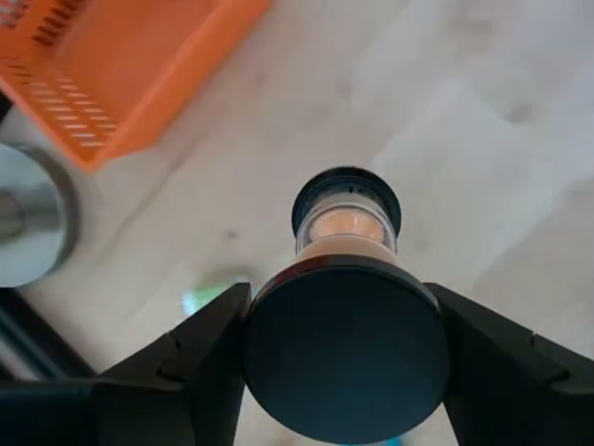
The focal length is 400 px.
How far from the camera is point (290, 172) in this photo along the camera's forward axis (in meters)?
0.236

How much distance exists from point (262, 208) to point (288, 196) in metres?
0.018

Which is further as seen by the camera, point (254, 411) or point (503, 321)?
point (254, 411)

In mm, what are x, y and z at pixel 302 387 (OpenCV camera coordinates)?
(1, 34, 83)

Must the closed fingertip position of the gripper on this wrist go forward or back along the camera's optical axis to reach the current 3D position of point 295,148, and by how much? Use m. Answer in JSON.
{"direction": "forward", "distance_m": 0.124}

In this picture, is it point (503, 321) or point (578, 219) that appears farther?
point (578, 219)

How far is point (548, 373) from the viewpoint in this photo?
61 mm

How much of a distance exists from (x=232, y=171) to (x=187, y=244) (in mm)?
56

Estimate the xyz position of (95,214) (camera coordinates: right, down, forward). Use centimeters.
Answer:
(-13.3, -0.5, 26.4)

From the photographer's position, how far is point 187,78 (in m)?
0.214

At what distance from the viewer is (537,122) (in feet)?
0.684

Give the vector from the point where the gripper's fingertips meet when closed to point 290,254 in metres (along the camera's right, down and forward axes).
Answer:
(-0.014, -0.001, 0.134)

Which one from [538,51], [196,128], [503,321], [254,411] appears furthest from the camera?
[254,411]

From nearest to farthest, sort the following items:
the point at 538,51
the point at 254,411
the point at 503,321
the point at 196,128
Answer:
the point at 503,321, the point at 538,51, the point at 196,128, the point at 254,411

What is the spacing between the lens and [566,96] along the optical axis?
20.4 cm

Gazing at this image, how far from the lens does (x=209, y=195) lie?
0.812ft

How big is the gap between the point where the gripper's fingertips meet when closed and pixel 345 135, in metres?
0.138

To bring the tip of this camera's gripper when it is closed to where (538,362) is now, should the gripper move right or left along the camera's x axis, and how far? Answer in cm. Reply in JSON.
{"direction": "right", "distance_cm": 2.9}

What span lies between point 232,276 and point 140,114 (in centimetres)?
10.9

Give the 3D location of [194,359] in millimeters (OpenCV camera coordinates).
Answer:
(-17, 22, 65)

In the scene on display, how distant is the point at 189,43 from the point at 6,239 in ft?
0.568

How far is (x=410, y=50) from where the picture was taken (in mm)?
215

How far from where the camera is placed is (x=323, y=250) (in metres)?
0.091

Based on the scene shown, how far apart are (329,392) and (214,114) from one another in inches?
7.63

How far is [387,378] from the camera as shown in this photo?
3.19 inches

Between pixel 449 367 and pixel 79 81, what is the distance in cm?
26.5

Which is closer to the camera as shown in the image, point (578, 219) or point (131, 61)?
point (578, 219)
